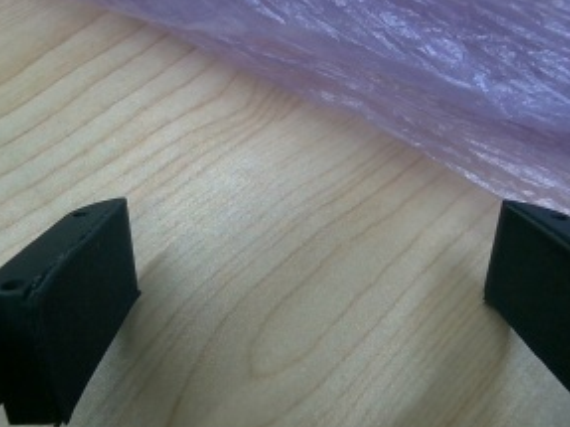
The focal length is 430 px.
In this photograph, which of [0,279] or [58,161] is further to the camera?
[58,161]

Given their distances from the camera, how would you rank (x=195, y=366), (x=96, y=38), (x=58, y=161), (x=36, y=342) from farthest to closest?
(x=96, y=38) > (x=58, y=161) > (x=195, y=366) > (x=36, y=342)

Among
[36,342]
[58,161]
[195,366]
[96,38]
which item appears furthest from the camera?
[96,38]

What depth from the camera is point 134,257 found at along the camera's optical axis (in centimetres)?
10.0

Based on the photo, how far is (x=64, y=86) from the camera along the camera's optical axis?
0.419 ft

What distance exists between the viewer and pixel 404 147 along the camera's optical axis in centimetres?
12.0

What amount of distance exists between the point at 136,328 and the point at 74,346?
0.029 meters

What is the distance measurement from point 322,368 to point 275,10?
0.371 feet

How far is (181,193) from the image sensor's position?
112 mm

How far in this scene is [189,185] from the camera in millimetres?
113

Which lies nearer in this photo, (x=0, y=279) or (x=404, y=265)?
(x=0, y=279)

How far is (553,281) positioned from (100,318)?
7.9 centimetres

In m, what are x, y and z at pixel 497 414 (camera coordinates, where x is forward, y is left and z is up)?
(0.090, -0.044, -0.042)

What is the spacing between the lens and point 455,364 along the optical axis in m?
0.094

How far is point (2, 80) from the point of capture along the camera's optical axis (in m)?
0.128

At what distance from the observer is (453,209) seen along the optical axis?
0.366 ft

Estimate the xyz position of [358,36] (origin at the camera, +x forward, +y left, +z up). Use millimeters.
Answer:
(139, -23, 56)

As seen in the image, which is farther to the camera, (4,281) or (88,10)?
(88,10)

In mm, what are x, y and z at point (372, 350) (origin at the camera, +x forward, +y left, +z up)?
(95, -19, -30)

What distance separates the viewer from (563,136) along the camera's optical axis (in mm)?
122

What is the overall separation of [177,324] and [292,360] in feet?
0.089

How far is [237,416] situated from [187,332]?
21 millimetres

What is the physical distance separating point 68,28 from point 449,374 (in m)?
0.149
